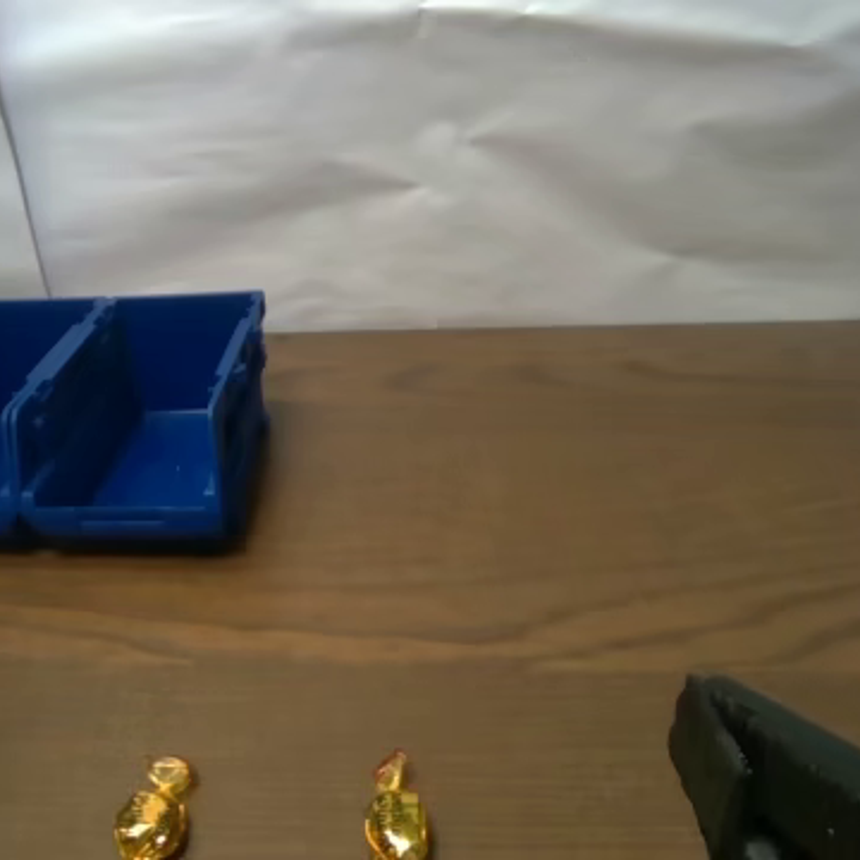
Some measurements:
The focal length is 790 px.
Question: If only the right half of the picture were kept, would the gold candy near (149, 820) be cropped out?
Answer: yes

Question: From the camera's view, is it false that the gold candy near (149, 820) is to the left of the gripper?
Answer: no

